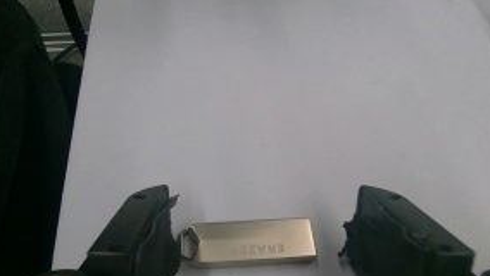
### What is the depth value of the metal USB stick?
10.8 centimetres

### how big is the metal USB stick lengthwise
3.7 centimetres

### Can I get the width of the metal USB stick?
1.2 centimetres

